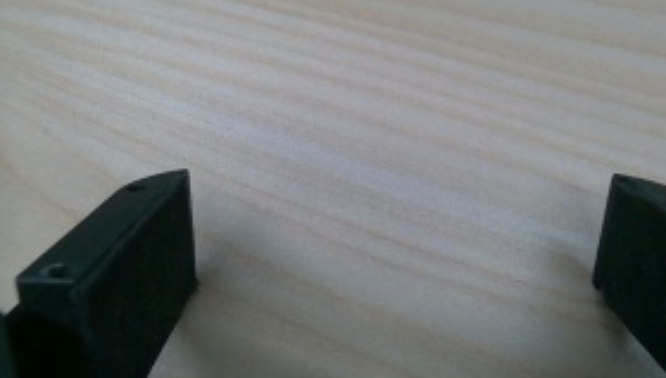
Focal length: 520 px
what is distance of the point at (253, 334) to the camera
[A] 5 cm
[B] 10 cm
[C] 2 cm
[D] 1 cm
[B]

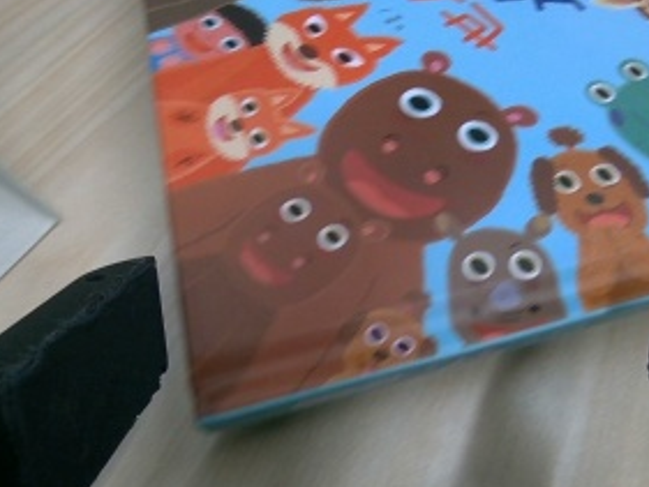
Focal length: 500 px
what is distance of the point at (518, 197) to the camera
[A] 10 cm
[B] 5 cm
[A]

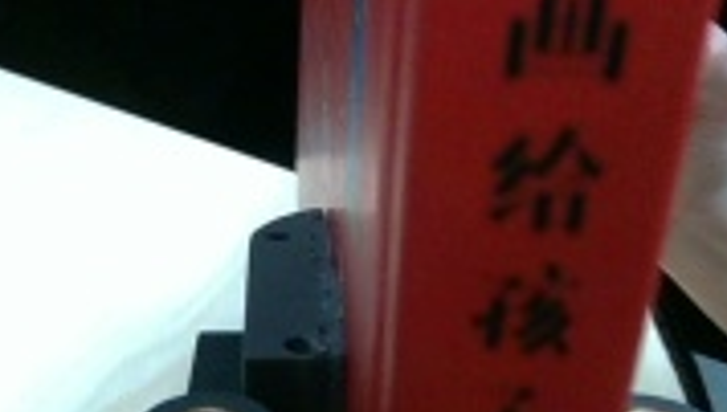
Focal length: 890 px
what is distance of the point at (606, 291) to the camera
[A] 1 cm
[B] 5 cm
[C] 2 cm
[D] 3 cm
[B]

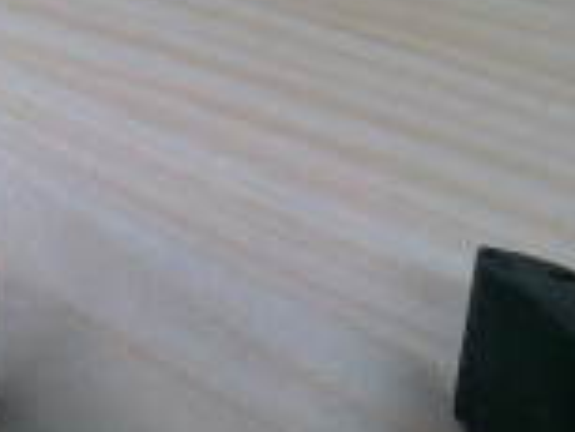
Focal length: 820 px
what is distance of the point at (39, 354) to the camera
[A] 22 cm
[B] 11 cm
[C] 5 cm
[B]

